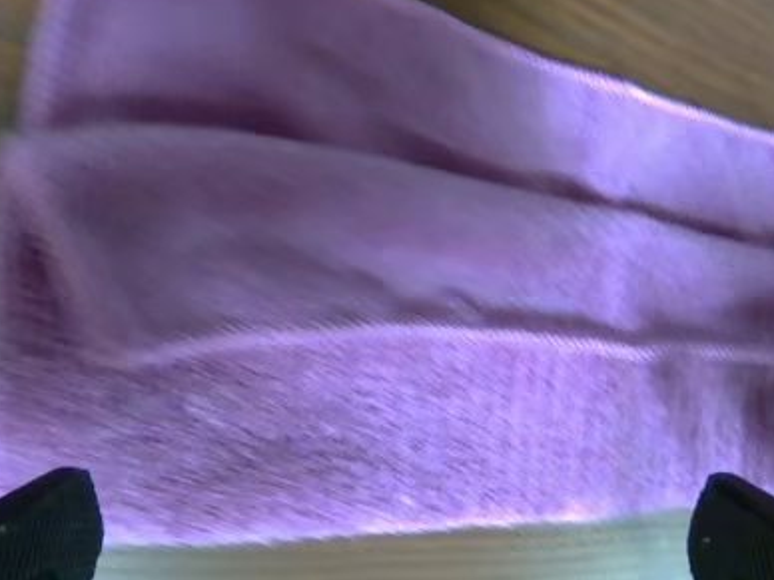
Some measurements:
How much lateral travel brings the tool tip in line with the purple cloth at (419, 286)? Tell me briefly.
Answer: Just about 9 millimetres to the right.
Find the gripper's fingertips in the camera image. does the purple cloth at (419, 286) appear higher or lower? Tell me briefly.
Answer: In the camera image, the purple cloth at (419, 286) appears higher than the gripper's fingertips.
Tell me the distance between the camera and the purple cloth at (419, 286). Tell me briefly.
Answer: 175 millimetres or so.
